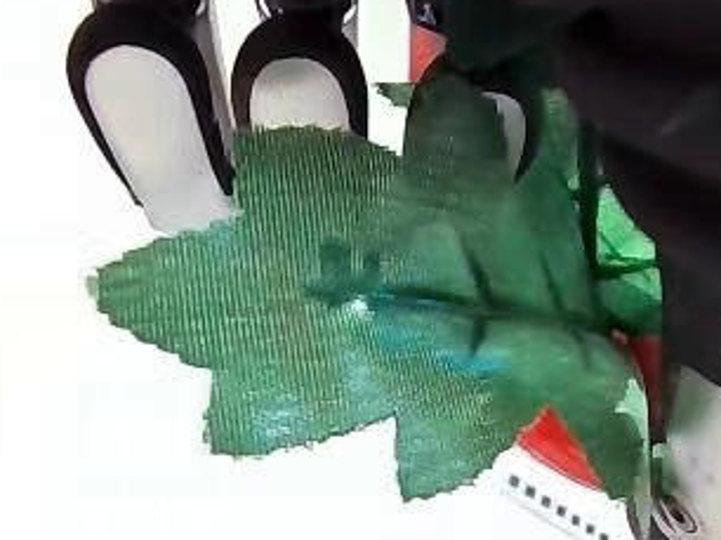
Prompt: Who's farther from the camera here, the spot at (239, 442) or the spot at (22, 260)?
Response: The spot at (22, 260)

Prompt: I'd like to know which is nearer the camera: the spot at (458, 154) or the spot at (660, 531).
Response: The spot at (458, 154)

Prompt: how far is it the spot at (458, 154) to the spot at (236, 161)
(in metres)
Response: Roughly 0.034 m

